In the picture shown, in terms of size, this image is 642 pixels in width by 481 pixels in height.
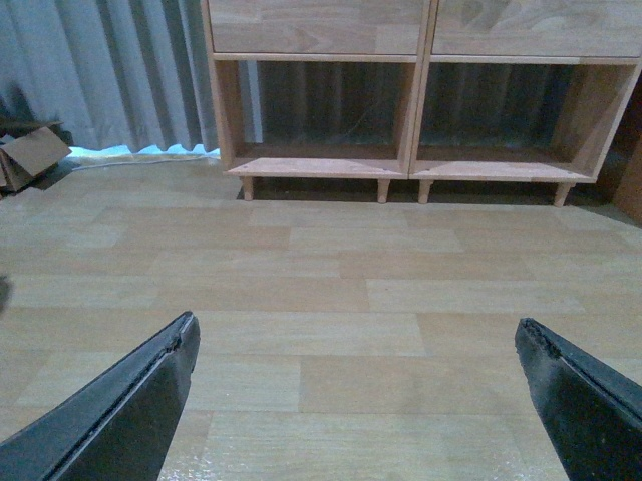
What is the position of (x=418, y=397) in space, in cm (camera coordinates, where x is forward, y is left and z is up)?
(69.2, -17.1, -26.3)

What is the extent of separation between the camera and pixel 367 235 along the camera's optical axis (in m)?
1.15

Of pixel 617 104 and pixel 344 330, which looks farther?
pixel 617 104

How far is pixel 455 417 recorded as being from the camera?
0.66 meters

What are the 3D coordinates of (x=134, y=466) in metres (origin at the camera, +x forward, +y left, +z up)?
(0.075, 0.035, -0.042)

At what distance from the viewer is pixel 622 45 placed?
1076 millimetres

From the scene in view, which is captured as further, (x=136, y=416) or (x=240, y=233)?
(x=240, y=233)

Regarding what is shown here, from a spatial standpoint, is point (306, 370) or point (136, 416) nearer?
point (136, 416)

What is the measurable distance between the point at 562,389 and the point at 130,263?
1.07m

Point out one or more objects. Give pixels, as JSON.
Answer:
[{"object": "cardboard box", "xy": [30, 155]}]

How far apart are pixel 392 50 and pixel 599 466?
3.834 ft

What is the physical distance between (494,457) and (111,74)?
1731mm

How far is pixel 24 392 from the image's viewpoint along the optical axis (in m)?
0.69

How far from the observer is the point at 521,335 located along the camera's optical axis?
100mm

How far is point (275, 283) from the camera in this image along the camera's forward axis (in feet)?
3.14

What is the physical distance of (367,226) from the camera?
3.940 feet

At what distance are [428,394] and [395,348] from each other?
0.12 metres

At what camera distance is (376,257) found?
1.06 meters
